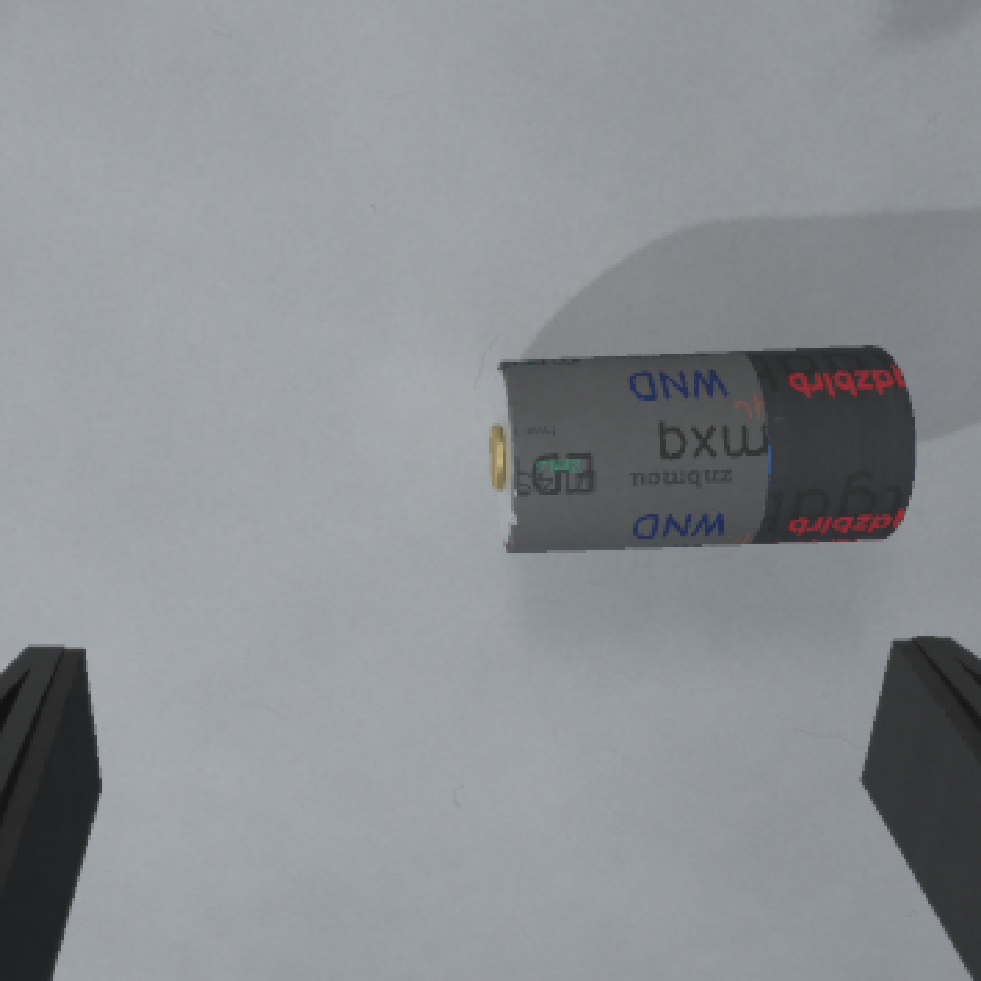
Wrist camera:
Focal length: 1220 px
Is the battery leftward or rightward of the gripper?
Answer: Hmm, right.
from the fingertips, is point [786, 811] under 7.7 cm away
Return a boolean.
Answer: False
How far away along the pointing direction is the battery from the gripper fingertips?
Answer: 4.1 cm.
